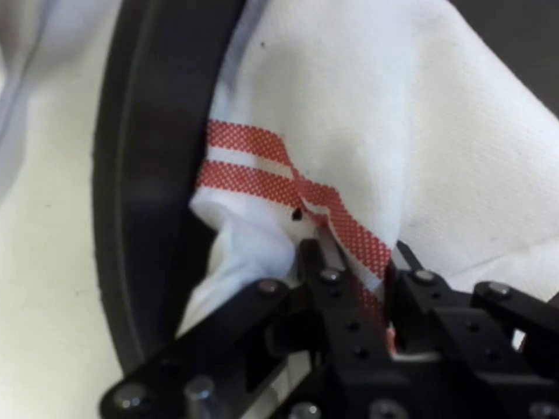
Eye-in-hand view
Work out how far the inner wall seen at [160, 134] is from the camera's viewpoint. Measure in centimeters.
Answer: 12.6 cm
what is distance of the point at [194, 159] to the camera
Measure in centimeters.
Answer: 15.2 cm
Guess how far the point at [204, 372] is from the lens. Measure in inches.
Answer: 3.6 in
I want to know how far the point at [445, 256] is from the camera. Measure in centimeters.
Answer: 15.8 cm
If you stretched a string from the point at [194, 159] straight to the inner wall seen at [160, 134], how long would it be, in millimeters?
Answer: 27 mm
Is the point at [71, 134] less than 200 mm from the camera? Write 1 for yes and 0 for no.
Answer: 1
